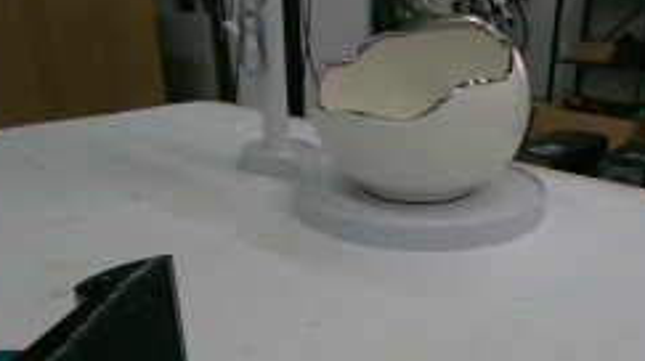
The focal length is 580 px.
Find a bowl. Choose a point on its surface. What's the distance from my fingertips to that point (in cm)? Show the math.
Where the fingertips would meet: pixel (440, 288), depth ≈ 11.2 cm
Bowl: pixel (444, 144), depth ≈ 30.9 cm
Forward = object depth - fingertip depth = 30.9 - 11.2 = 19.7 cm
Right of the fingertips ≈ 1.8 cm
Down from the fingertips ≈ -6.5 cm
Distance = √(forward² + right² + down²) = √(19.7² + 1.8² + (-6.5)²) = 20.8 cm
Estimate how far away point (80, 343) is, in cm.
6.3
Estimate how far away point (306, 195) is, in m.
0.370
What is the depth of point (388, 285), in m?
0.283
